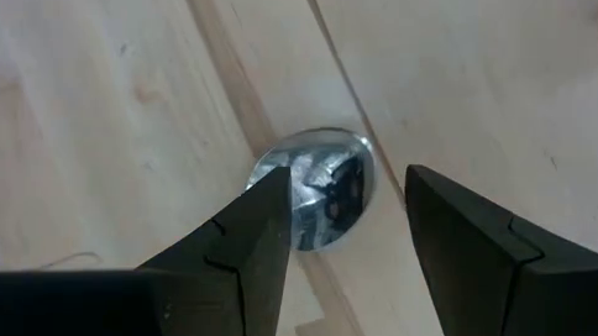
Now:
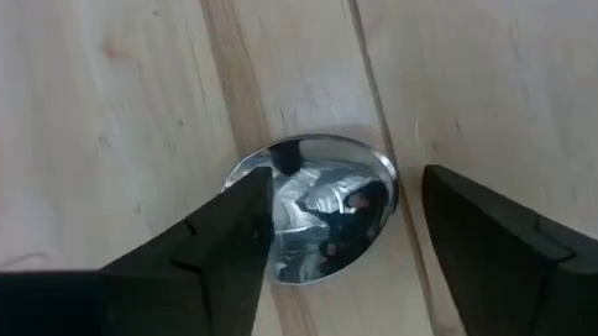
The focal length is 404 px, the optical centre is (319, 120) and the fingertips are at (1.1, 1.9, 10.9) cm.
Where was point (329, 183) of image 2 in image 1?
[320, 163]
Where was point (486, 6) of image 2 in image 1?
[423, 11]
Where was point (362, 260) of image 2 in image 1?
[361, 220]
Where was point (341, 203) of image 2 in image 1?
[333, 175]
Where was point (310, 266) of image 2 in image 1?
[324, 231]
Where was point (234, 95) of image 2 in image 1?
[242, 113]
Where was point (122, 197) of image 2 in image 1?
[166, 207]
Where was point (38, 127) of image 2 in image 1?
[91, 166]
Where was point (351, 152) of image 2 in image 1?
[338, 138]
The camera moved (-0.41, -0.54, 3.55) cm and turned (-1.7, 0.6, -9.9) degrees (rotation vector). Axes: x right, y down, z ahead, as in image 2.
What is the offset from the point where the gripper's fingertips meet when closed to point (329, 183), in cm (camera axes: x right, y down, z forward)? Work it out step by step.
Match in image 1: (320, 163)
Lens distortion: small
With the camera's turn undone = (320, 163) rotated by (1.7, -0.6, 9.9) degrees = (309, 150)
Disparity in y = 150 - 183 = -33 px
Pixels from centre = 150 - 120 = 30 px
Depth = (focal length * move down - pixels from centre * move ahead) / disparity = (404 * (-0.54) - 30 * 3.55) / (-33) = (-218.16 - 106.5) / (-33) = -324.66 / (-33) = 9.8 cm
Right of the camera = (x - centre x) * depth / focal length = (329 - 319) * 9.8 / 404 = 0.2 cm
Down from the camera = (y - centre y) * depth / focal length = (183 - 120) * 9.8 / 404 = 1.5 cm
Offset = (right, down, depth) - fingertips = (0.2, 1.5, 9.8) - (1.1, 1.9, 10.9) = (-0.9, -0.4, -1.1) cm
Is that point where the fingertips would close? yes
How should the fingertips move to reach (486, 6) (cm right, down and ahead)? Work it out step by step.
Match in image 1: (423, 11)
Lens distortion: small
With the camera's turn undone = (423, 11) rotated by (1.7, -0.6, 9.9) degrees = (438, 18)
Disparity in x = 438 - 486 = -48 px
Pixels from centre = 438 - 319 = 119 px
Depth = (focal length * move right - pixels from centre * move ahead) / disparity = (404 * (-0.41) - 119 * 3.55) / (-48) = (-165.64 - 422.45) / (-48) = -588.09 / (-48) = 12.3 cm
Right of the camera = (x - centre x) * depth / focal length = (486 - 319) * 12.3 / 404 = 5.1 cm
Down from the camera = (y - centre y) * depth / focal length = (6 - 120) * 12.3 / 404 = -3.5 cm
Offset = (right, down, depth) - fingertips = (5.1, -3.5, 12.3) - (1.1, 1.9, 10.9) = (4.0, -5.4, 1.4) cm
Is that point where the fingertips would close? no
